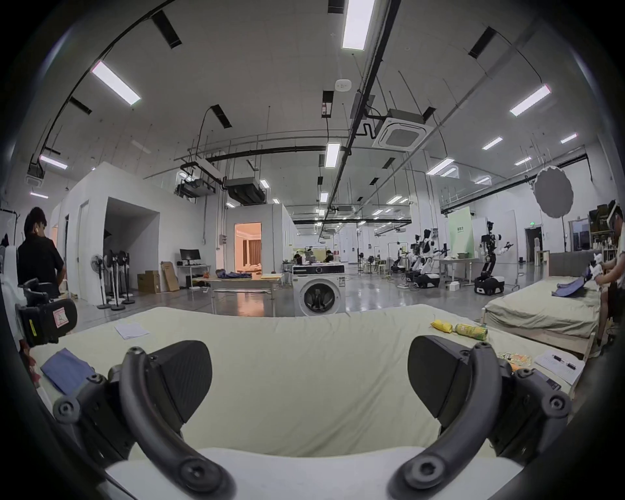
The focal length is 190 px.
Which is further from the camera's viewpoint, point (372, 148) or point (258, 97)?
point (372, 148)

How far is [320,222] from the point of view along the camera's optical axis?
8.15m

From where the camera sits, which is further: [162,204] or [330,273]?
[162,204]

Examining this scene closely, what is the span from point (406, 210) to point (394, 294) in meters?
5.63

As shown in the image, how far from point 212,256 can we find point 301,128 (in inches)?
215.83

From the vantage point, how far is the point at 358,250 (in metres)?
8.14

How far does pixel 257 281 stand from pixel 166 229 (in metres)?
4.80

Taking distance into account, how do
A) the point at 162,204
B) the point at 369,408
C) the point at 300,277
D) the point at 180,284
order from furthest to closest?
the point at 180,284 → the point at 162,204 → the point at 300,277 → the point at 369,408

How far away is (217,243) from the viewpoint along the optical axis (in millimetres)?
6237

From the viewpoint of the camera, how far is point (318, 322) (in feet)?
3.24

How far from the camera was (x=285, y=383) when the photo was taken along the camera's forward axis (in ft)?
1.46

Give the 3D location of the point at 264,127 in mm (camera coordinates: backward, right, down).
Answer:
(-5247, -1634, -4152)

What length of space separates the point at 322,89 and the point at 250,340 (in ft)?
18.45

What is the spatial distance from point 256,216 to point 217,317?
253.89 inches

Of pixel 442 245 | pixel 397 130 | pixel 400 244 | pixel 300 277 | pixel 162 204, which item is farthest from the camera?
pixel 400 244

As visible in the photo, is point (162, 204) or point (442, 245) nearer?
point (162, 204)

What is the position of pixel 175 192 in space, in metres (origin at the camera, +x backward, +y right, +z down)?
(-5.174, -4.847, -2.049)

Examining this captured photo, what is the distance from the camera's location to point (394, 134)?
3020 millimetres

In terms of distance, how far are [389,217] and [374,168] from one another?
8.302 feet

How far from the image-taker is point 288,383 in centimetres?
44.6

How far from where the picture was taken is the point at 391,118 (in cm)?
260.5

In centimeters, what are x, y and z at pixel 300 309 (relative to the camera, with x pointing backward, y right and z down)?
(-202.6, -13.8, 66.6)

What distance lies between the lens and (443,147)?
5.80 m
